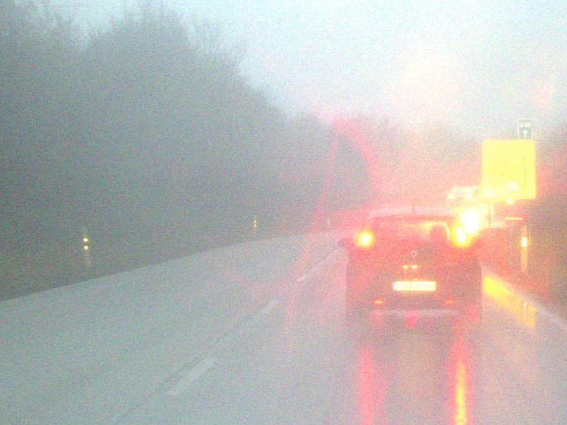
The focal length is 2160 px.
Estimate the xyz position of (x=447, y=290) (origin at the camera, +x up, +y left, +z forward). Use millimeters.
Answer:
(-913, -1921, 25141)

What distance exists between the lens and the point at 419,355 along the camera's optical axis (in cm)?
2518

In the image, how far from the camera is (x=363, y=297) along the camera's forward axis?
25212 mm

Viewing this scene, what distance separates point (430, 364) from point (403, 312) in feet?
2.24

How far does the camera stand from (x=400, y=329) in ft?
82.8

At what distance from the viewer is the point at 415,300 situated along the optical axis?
992 inches

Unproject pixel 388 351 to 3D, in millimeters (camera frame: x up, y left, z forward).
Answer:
(-1611, -1223, 25157)

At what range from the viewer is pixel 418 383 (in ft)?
82.5

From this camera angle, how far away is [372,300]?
25241mm

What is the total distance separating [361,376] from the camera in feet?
82.7

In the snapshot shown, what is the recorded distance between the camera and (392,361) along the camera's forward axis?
82.8ft

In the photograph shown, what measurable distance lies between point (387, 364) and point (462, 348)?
899 millimetres

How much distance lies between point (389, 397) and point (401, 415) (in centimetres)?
26

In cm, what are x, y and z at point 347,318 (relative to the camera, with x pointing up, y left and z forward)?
(-123, -75, 2515)

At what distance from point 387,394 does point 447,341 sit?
0.93m

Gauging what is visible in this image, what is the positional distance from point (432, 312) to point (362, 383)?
3.83 ft

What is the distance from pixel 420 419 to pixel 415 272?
1.72m

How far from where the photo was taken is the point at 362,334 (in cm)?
2514
